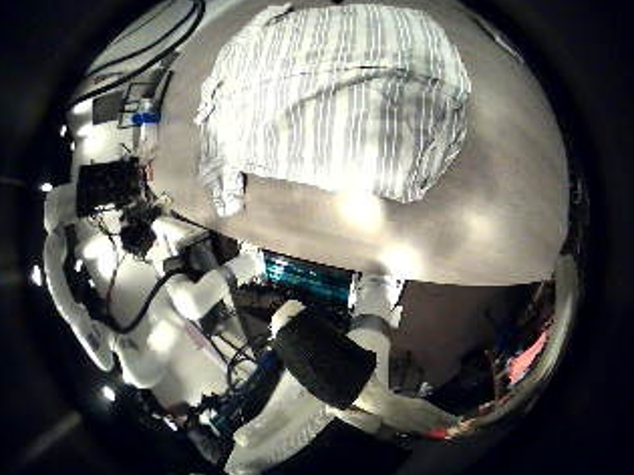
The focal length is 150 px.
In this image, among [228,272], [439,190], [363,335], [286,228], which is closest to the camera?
[439,190]

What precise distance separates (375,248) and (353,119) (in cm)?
23.4

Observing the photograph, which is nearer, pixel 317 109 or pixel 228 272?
pixel 317 109

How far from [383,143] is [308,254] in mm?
268

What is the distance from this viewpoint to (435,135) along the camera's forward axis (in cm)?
16.2

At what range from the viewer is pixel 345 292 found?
455mm

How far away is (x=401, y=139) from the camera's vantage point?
193 mm

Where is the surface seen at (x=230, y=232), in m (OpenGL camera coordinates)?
(-0.279, 0.015, -0.447)

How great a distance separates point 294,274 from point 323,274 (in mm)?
110

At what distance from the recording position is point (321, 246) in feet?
1.085

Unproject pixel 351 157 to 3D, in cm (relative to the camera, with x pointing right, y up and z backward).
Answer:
(5.8, 13.2, -23.3)

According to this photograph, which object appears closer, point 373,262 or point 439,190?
point 439,190

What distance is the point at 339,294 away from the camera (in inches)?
18.43

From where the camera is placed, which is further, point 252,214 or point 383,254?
point 252,214

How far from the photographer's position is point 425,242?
24.1cm

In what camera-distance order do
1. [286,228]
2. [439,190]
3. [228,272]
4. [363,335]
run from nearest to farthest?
[439,190]
[363,335]
[286,228]
[228,272]

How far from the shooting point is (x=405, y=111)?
0.172 meters

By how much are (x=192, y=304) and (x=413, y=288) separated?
4.551 ft

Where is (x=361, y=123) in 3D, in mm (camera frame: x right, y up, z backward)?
(74, 184, -205)

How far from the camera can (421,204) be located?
224mm

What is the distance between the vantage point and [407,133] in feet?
0.607

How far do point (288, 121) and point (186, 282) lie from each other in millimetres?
501

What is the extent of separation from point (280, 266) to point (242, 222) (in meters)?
0.213
